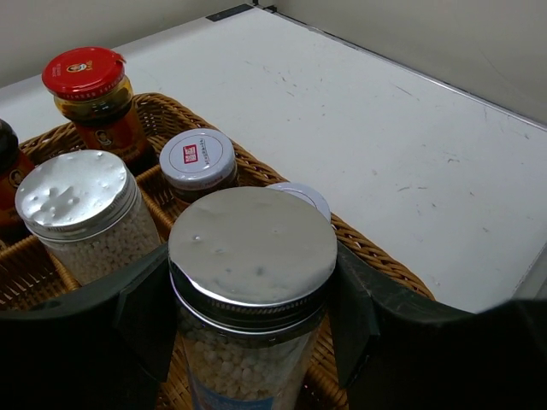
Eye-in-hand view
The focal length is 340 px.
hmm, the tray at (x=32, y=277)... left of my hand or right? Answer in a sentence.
In the photo, the tray at (x=32, y=277) is found to the left of the gripper.
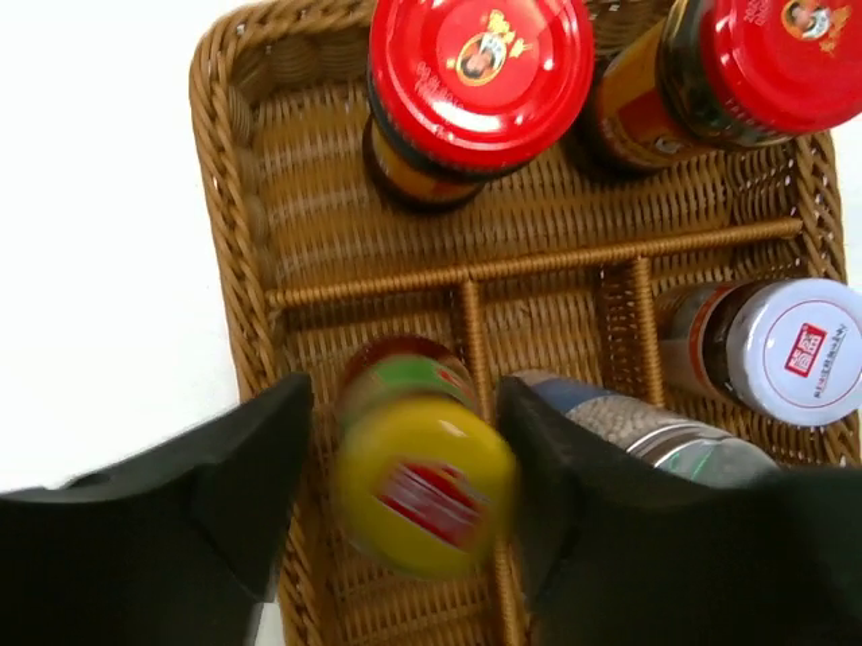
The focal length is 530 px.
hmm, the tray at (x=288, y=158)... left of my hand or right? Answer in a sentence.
In the photo, the tray at (x=288, y=158) is found to the left of the gripper.
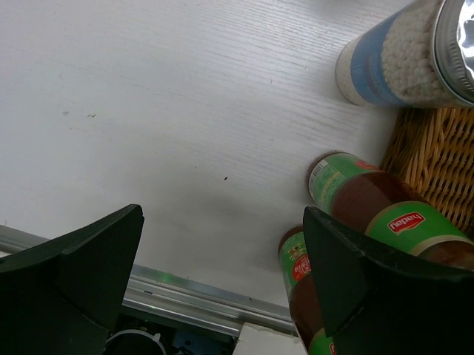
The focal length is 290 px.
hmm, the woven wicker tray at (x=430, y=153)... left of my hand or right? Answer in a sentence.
In the photo, the woven wicker tray at (x=430, y=153) is found to the right of the gripper.
